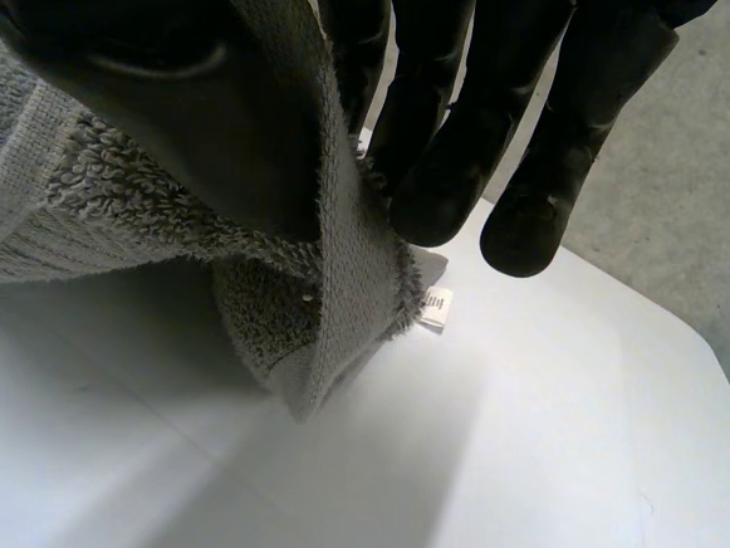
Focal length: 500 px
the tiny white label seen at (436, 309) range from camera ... 320 mm
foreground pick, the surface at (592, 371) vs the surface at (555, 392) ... the surface at (555, 392)
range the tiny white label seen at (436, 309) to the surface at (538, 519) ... 139 mm
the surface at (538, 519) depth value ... 213 mm
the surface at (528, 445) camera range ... 250 mm
